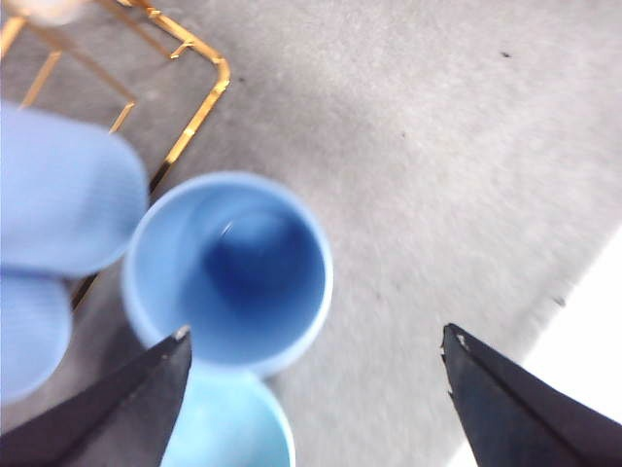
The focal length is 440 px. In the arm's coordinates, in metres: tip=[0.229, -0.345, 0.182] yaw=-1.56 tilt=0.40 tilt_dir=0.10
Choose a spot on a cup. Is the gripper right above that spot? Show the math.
Cup: at (227, 258)
Where the gripper would land: (329, 288)
Offset right in the image: about -0.065 m
Offset up in the image: about 0.021 m
Image right, in the arm's axes = (cos(yaw), sin(yaw)) = (cos(-1.56), sin(-1.56)) = (0.011, -1.000)
Image up, in the arm's axes = (-sin(yaw), cos(yaw)) = (1.000, 0.011)
Move = offset right * image right + offset up * image up = -0.065 * (0.011, -1.000) + 0.021 * (1.000, 0.011) = (0.020, 0.065) m
New position = tip + move = (0.229, -0.345) + (0.020, 0.065) = (0.249, -0.280) m
Length of the move = sqrt(0.020^2 + 0.065^2) = 0.068 m
Lined up (within 0.02 m)? 0.068 >= 0.02, so no
